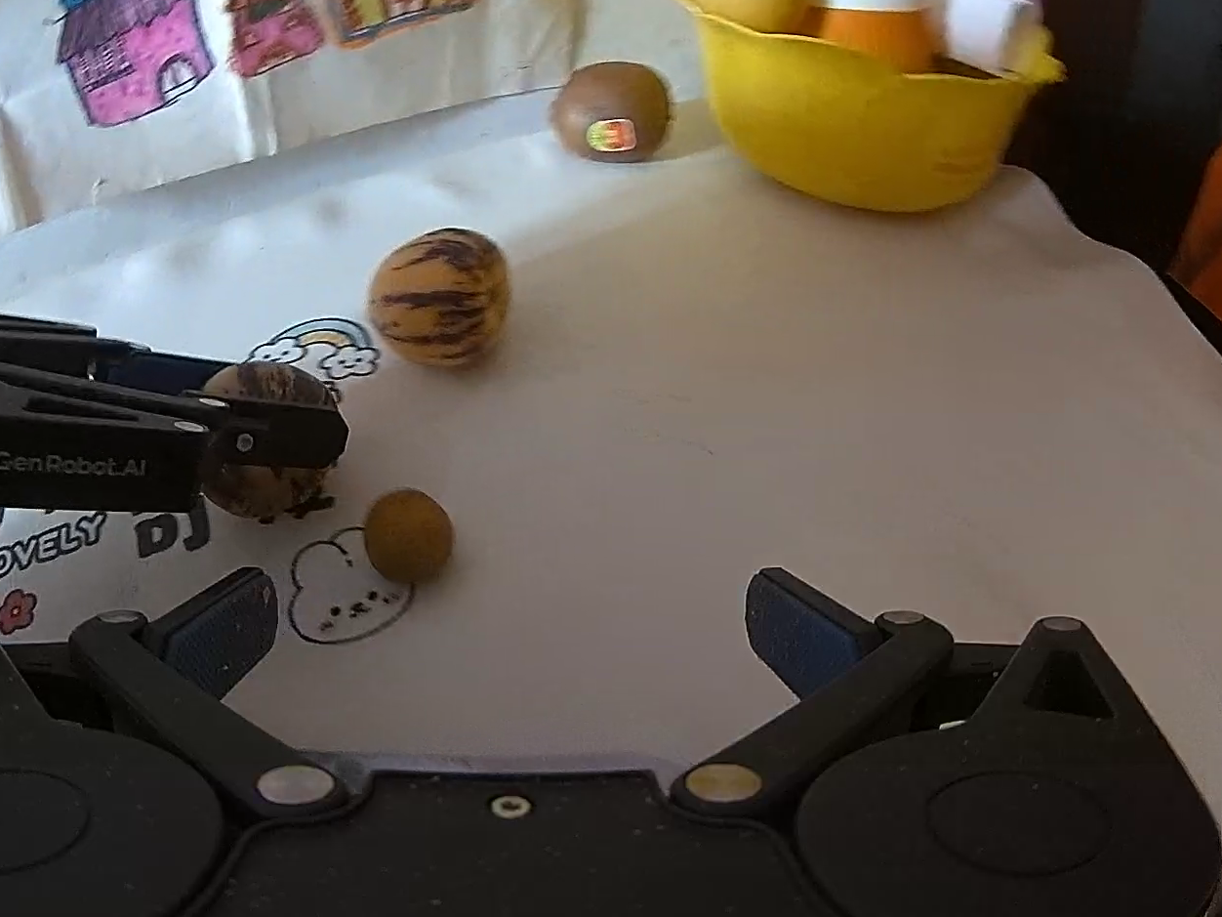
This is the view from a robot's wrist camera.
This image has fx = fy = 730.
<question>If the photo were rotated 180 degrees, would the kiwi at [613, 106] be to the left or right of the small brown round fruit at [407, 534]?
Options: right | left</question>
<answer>left</answer>
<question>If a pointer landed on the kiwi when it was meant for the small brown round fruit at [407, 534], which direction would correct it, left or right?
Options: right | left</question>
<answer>left</answer>
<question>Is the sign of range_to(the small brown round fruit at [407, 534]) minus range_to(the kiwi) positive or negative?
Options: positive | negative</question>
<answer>negative</answer>
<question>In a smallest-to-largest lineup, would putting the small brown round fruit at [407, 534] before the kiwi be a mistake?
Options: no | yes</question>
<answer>no</answer>
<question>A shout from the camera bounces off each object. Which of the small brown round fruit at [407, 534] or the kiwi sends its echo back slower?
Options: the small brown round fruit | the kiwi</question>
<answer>the kiwi</answer>
